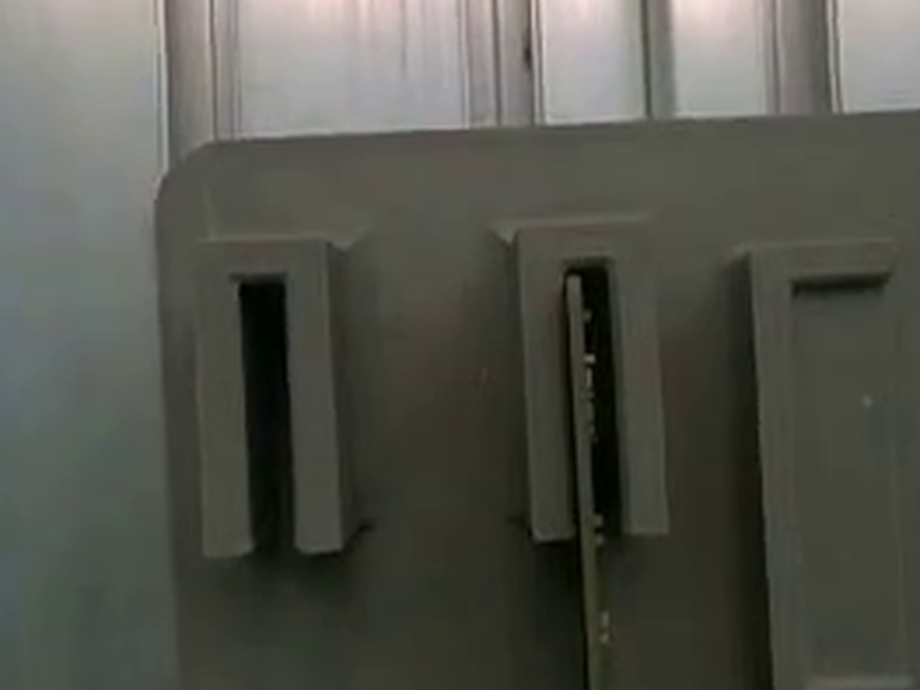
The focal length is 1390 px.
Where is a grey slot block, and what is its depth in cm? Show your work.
Pixel: (823, 299)
Endpoints: (760, 487), (896, 480)
Size in pixels = √((896 - 760)² + (487 - 480)²) = 136 px
Physical size ≈ 1.7 cm
Depth = focal length · physical size / size in pixels = 1390 · 1.7 / 136 = 17.4 cm
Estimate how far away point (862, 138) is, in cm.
17.8
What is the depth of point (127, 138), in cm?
18.2
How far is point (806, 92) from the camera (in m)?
0.186
